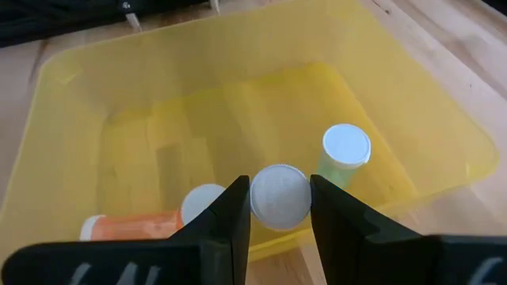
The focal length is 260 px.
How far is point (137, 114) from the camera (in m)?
0.247
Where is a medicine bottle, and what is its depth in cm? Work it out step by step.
Position in the image: (279, 196)
Edges: (280, 165), (280, 229)
Size in the image = 229 - 165 = 64 px
Physical size ~ 2.7 cm
Distance from the camera = focal length * physical size / size in the image = 260 * 2.7 / 64 = 11.0 cm
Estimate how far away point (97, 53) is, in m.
0.203
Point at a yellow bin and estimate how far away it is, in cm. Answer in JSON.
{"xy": [72, 95], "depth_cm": 20.8}
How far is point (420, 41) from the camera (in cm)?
28.3
